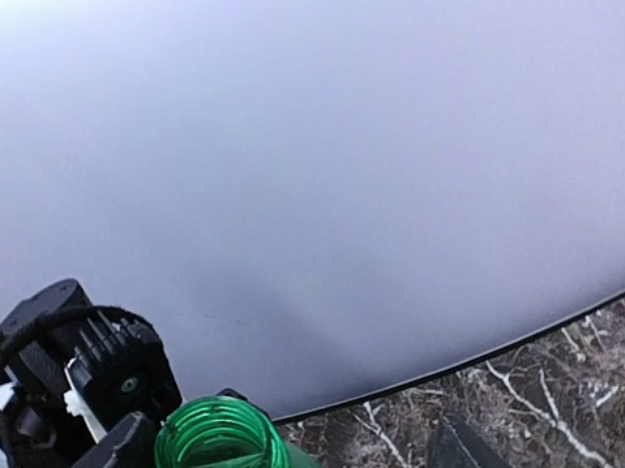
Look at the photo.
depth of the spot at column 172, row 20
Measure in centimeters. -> It's roughly 37.3 centimeters from the lens.
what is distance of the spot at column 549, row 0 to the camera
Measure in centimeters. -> I'd estimate 41.1 centimeters.
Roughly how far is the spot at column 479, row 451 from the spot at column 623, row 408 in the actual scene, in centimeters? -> My estimate is 46.8 centimeters.
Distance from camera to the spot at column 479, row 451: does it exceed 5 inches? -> No.
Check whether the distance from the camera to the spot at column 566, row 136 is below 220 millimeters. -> No.
